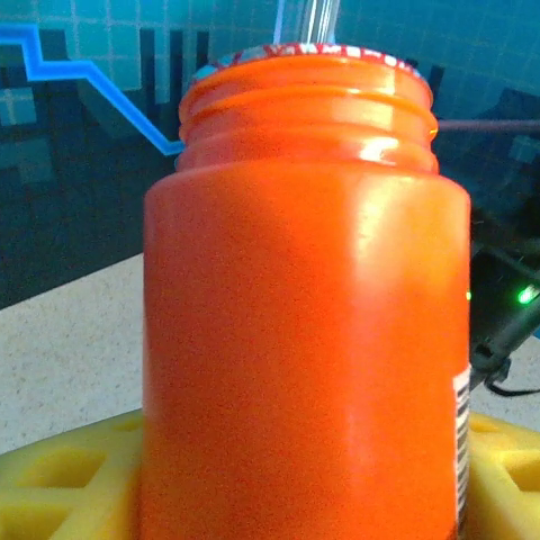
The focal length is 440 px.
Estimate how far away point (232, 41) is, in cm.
60.5
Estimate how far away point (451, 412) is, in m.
0.06
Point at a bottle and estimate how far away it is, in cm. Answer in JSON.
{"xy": [307, 339], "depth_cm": 5.0}
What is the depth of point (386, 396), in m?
0.05
